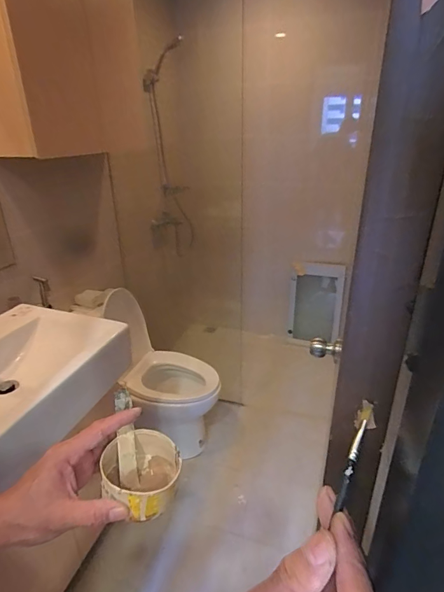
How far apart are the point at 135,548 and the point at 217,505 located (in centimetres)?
36.8

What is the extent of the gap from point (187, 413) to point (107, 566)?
0.648 meters

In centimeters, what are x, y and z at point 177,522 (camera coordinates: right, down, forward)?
(-18.7, 95.8, 153.7)

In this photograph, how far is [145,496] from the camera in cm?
35.6

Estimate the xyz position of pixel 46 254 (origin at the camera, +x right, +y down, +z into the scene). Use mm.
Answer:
(-755, -176, 1562)

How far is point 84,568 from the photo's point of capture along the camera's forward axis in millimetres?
1434

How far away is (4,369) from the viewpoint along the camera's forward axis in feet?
3.460

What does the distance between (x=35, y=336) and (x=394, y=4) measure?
1225mm

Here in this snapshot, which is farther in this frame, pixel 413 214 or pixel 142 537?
pixel 142 537

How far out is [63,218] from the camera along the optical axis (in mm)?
1517

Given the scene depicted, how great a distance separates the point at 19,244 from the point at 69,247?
0.193m

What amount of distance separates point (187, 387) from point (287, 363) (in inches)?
31.70

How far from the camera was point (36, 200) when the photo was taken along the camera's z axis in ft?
4.756

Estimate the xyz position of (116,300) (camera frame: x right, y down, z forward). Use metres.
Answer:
(-0.495, 0.019, 1.712)

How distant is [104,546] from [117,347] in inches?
38.48

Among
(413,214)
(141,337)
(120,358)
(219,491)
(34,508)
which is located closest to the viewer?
(413,214)

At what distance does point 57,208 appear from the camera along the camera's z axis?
1489mm

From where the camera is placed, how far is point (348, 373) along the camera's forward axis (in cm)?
28.4

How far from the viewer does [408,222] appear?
0.221 metres

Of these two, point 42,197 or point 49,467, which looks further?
point 42,197

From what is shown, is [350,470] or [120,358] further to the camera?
[120,358]

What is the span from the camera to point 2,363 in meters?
1.054

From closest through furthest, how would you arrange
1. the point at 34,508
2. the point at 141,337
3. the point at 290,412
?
the point at 34,508 < the point at 141,337 < the point at 290,412
